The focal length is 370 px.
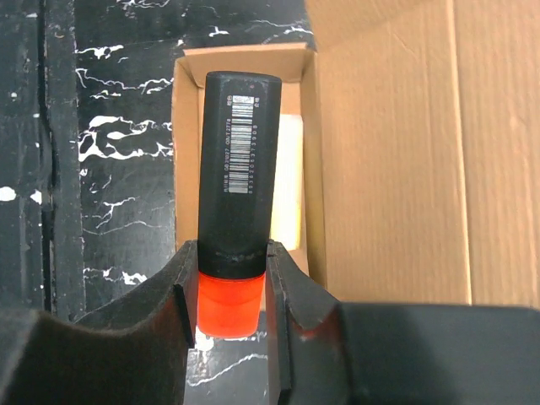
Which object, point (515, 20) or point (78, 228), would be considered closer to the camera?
point (515, 20)

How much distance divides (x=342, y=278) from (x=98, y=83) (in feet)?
0.874

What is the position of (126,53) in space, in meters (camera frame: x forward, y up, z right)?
(0.321, 0.133, -0.129)

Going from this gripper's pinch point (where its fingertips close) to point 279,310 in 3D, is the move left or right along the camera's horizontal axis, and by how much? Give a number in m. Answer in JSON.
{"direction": "right", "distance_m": 0.017}

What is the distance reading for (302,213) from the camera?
0.292m

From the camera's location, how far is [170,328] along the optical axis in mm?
71

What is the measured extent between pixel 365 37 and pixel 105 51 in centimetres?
22.9

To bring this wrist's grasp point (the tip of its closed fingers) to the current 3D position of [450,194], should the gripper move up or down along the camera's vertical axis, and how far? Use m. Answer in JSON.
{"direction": "up", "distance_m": 0.023}

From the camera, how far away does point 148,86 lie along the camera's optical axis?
0.318m

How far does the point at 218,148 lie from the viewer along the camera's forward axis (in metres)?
0.123

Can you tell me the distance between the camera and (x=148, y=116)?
12.42 inches

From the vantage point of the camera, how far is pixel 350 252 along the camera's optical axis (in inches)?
9.25

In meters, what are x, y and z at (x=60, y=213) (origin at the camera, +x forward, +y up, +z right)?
(0.314, -0.010, -0.185)

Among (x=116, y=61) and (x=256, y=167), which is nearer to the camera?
(x=256, y=167)

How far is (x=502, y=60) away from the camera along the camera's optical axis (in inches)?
7.00

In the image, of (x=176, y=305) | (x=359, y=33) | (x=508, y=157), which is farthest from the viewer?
(x=359, y=33)

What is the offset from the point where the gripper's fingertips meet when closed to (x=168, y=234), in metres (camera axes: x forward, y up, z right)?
(0.157, -0.008, -0.072)

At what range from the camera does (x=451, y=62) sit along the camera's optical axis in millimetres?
194

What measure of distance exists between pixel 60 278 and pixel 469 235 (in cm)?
31.1

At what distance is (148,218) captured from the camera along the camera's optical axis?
0.308m

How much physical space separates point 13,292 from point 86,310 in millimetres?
70

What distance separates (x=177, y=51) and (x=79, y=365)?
0.323 m

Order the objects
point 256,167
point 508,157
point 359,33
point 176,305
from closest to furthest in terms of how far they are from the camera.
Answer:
point 176,305 → point 256,167 → point 508,157 → point 359,33

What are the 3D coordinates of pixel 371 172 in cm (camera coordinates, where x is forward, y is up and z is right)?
(22.5, 1.8, 6.1)

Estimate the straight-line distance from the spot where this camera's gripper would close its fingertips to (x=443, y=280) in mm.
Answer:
115

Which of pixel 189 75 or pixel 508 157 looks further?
pixel 189 75
